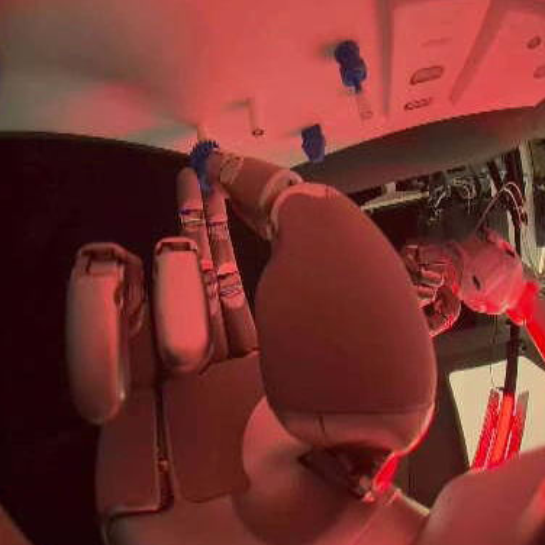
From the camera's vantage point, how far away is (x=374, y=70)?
84 mm

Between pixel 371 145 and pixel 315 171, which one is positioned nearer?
pixel 371 145

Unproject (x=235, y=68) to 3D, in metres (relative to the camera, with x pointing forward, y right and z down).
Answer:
(0.075, -0.018, -0.082)

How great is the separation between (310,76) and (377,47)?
4.1 cm

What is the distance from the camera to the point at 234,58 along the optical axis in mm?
68

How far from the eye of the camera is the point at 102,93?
5.6 centimetres

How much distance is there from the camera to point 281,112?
12.2 cm

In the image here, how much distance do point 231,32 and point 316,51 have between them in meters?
0.045

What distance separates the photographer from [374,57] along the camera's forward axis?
73mm

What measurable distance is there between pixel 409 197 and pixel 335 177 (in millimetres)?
1248

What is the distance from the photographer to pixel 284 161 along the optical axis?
223 millimetres

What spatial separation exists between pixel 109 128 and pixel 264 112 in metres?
0.107

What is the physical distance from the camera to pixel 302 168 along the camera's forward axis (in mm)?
264

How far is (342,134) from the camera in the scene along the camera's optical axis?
6.81 inches

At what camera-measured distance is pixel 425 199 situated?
1.126 meters

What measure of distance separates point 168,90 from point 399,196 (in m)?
1.571

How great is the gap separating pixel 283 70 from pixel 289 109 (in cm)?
3.9

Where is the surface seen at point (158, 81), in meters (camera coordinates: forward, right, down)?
(0.067, -0.056, -0.074)

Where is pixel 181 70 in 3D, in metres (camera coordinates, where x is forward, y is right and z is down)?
(0.065, -0.043, -0.076)

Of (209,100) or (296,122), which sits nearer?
(209,100)

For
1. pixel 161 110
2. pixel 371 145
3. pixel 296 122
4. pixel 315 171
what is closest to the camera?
pixel 161 110

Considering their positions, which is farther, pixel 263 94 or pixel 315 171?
pixel 315 171

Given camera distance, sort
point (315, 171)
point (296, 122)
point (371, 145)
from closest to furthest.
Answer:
point (296, 122) → point (371, 145) → point (315, 171)
